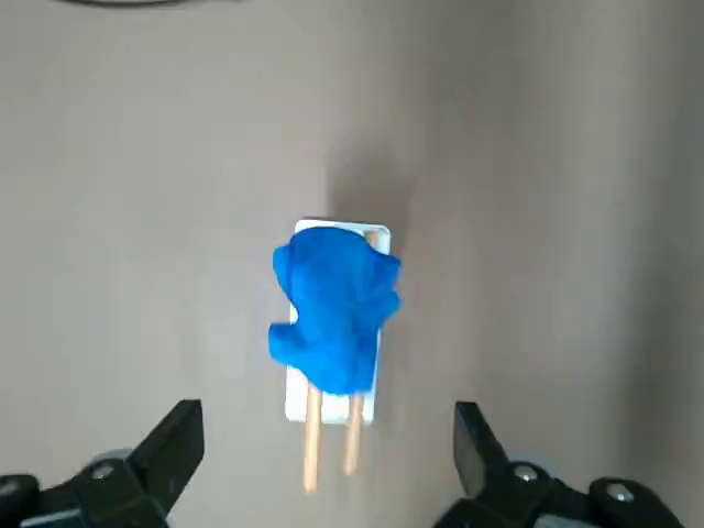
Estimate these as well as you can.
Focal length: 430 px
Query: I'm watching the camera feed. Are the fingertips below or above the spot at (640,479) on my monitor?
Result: above
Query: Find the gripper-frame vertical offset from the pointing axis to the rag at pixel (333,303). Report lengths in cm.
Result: 0.4 centimeters up
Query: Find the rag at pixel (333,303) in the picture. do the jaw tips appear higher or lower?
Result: lower
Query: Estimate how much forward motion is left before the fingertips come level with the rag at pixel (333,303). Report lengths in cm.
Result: approximately 16.9 centimeters
